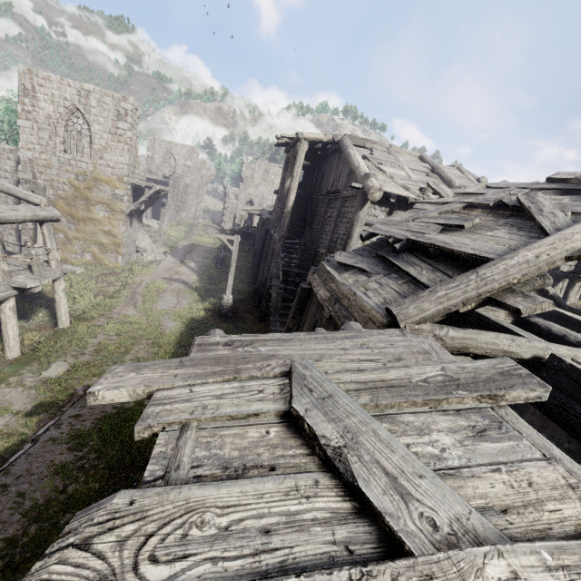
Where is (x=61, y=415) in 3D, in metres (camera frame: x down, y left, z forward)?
(3.44, 6.31, 8.00)

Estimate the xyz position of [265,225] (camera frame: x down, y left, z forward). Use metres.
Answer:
(-5.34, 2.05, 23.91)

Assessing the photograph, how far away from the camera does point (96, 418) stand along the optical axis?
812cm

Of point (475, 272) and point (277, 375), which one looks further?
point (475, 272)

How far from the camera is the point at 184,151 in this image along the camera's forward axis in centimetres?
4109

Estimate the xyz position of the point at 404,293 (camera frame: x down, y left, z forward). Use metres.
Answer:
(0.05, -1.96, 5.00)

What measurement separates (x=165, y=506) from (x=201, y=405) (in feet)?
2.65

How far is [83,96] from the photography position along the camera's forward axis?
1803 centimetres

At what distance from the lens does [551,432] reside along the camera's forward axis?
359 inches

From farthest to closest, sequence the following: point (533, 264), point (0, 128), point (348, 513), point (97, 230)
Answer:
point (0, 128) > point (97, 230) > point (533, 264) > point (348, 513)

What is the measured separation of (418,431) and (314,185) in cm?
1983

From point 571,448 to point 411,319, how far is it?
9.05m

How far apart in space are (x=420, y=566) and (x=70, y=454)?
8.57 metres

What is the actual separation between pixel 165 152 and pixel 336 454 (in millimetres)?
47331

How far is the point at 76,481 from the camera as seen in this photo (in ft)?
20.8

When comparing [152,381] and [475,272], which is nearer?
[152,381]

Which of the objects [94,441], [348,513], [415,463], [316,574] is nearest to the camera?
[316,574]

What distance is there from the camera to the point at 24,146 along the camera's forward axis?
710 inches

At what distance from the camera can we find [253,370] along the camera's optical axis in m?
2.77

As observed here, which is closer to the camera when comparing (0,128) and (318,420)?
(318,420)

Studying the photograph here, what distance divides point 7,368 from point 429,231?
13.2 m

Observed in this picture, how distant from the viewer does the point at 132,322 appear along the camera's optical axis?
14.0m

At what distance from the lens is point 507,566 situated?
1215mm
